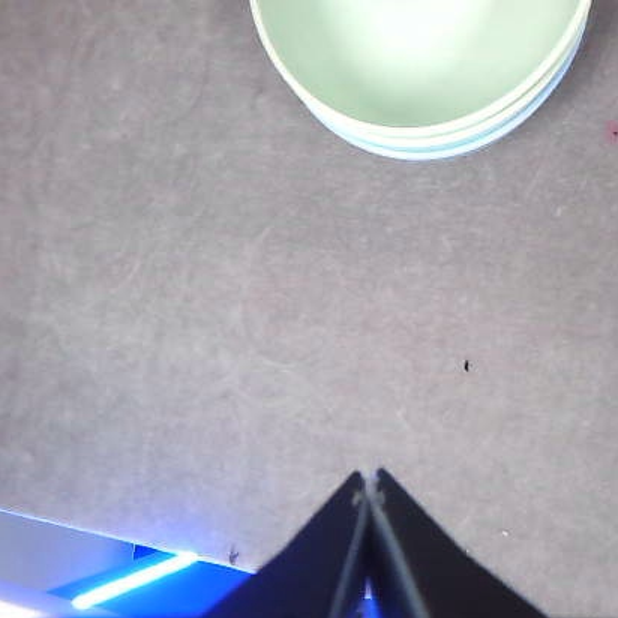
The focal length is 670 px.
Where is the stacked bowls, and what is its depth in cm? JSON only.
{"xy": [422, 68], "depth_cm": 33.7}
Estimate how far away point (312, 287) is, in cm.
36.0
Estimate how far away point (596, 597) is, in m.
0.335
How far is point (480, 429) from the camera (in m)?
0.344
